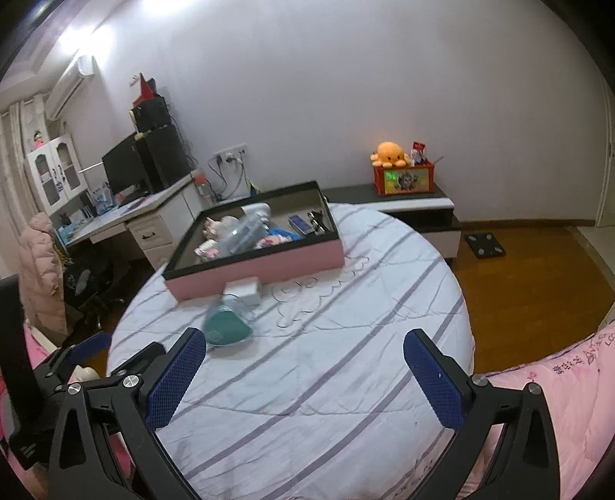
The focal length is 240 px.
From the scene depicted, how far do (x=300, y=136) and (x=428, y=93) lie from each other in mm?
823

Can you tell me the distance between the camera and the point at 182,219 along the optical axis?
1241 mm

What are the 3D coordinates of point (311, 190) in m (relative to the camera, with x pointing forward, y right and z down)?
(0.499, 0.019, -0.159)

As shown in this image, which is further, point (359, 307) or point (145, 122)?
point (145, 122)

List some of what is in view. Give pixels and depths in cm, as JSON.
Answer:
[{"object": "white box", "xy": [243, 289], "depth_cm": 31.7}, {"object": "teal case", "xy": [227, 327], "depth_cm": 25.3}]

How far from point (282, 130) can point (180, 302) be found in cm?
122.2

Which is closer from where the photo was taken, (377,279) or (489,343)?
(377,279)

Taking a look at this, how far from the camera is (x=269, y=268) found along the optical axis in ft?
1.080

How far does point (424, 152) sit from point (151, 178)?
5.392 feet

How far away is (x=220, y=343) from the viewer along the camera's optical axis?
0.258 metres

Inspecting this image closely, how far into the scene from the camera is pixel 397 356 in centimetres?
20.7

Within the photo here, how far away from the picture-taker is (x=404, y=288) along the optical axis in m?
0.273

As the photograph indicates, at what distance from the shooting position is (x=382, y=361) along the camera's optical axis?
0.679 ft

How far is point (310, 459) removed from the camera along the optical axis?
0.480ft

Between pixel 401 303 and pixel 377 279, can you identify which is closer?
pixel 401 303

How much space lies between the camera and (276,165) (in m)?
1.374

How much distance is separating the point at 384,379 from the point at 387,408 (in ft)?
0.100

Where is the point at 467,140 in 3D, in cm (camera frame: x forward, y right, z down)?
(106.4, 102.3, -76.4)
